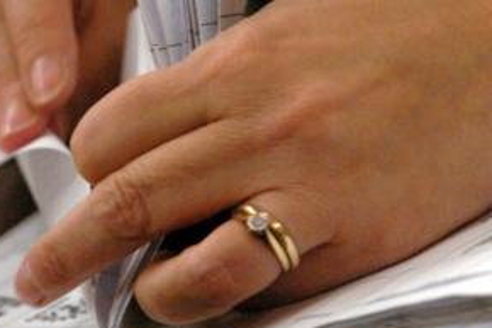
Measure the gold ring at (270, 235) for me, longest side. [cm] 1.9 centimeters
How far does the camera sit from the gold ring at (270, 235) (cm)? 33.7 centimeters
